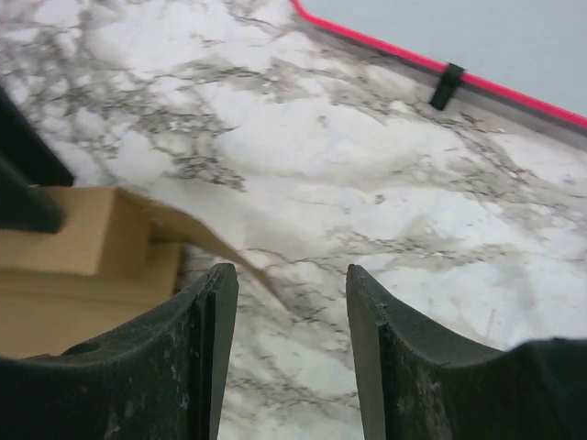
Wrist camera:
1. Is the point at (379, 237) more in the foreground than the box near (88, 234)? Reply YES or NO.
NO
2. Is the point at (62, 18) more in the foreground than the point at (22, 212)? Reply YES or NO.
NO
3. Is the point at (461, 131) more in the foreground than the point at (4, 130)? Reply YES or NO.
NO
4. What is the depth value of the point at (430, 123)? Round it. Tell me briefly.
Around 0.30 metres.
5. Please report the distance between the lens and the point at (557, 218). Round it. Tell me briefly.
Roughly 0.26 metres from the viewpoint.
